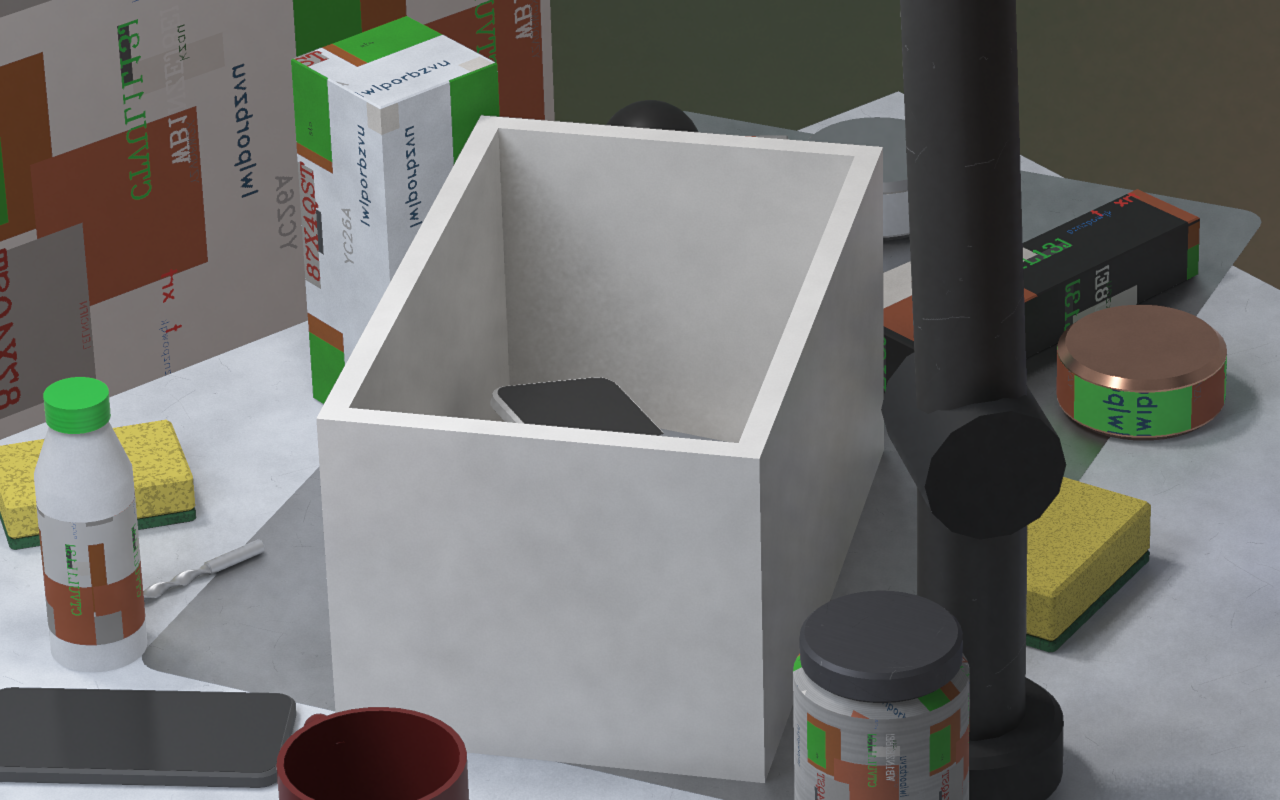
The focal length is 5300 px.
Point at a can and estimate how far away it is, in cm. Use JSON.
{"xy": [1141, 372], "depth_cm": 263.2}
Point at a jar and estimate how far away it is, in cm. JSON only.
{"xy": [881, 701], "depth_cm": 222.8}
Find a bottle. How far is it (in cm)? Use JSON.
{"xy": [88, 532], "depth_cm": 244.5}
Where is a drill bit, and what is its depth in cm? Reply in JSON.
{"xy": [207, 568], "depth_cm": 255.2}
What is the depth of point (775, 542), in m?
2.362
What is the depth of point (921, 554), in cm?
232.2
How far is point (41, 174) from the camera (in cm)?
306.9
